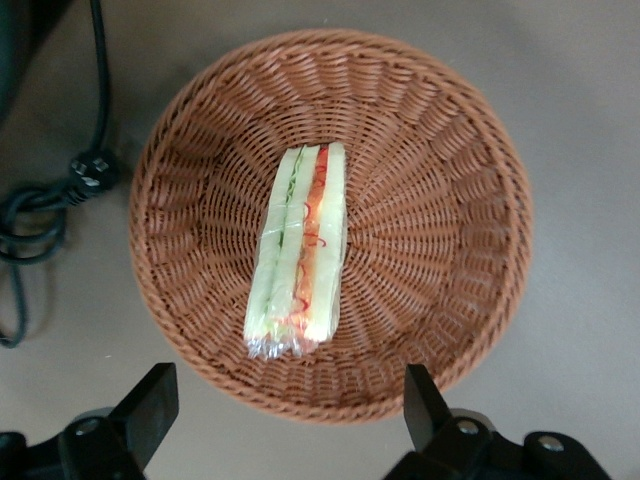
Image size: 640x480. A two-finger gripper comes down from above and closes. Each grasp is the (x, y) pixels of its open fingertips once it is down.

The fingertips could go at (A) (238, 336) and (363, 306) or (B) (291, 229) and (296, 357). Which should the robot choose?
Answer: A

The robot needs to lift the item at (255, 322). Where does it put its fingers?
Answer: [[228, 290], [360, 301]]

